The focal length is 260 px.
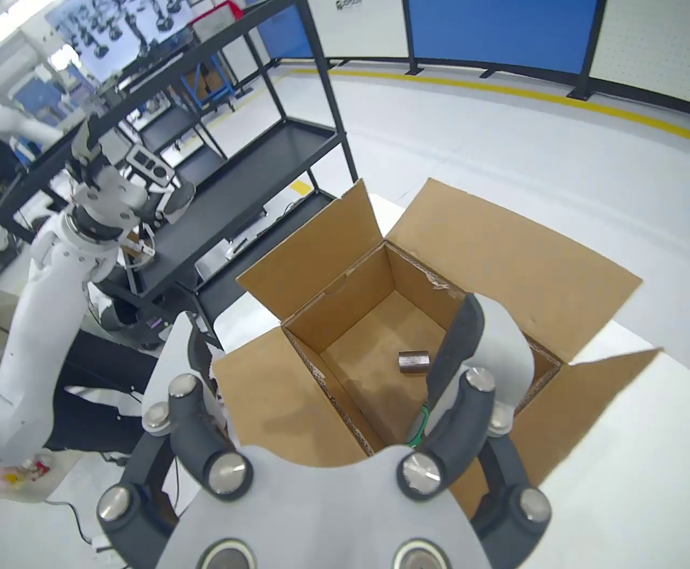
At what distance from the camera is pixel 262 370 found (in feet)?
1.213

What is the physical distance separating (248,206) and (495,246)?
616mm

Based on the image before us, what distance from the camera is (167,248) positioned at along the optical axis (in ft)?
2.469

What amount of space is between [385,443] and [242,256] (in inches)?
35.96

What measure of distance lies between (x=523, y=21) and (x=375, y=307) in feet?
7.880

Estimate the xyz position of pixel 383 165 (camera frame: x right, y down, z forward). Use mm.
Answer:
(306, -816, 1769)

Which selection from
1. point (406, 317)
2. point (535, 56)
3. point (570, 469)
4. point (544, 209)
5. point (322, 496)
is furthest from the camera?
point (535, 56)

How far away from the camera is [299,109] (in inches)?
99.60

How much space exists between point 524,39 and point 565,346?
2.473 m

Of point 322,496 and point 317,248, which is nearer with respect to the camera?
point 322,496

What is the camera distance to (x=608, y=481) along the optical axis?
0.310 meters

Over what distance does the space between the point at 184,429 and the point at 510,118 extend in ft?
7.558

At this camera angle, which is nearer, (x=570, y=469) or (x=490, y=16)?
(x=570, y=469)

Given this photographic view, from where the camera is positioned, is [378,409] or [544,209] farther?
[544,209]

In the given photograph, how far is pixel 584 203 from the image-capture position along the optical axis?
1.189 metres

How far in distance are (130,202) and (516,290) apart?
491mm

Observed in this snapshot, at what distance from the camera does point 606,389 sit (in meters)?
0.184

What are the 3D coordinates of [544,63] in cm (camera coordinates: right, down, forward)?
(145.5, -156.3, 164.3)

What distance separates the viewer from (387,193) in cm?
160.5

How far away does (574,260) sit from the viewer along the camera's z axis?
0.927 feet

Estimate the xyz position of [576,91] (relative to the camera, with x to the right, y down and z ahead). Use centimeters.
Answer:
(161.7, -131.9, 157.8)

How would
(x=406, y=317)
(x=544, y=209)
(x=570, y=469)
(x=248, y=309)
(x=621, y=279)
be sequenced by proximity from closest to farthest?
1. (x=621, y=279)
2. (x=570, y=469)
3. (x=406, y=317)
4. (x=248, y=309)
5. (x=544, y=209)

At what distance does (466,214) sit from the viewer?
0.368 m
